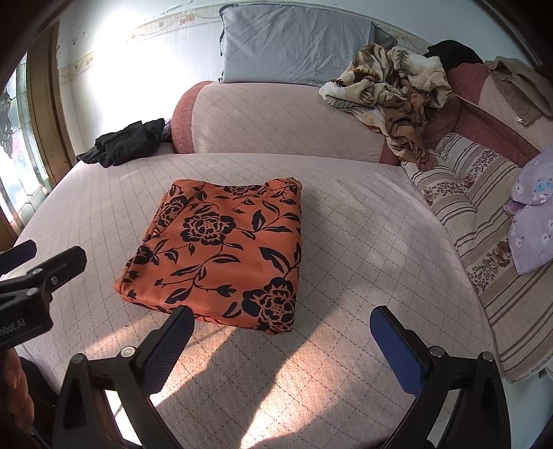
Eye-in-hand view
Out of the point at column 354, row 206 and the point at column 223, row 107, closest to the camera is the point at column 354, row 206.
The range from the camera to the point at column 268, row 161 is 55.8 cm.
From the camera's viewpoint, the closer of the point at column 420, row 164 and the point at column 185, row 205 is the point at column 185, row 205.
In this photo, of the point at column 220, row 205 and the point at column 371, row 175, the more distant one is the point at column 371, row 175.
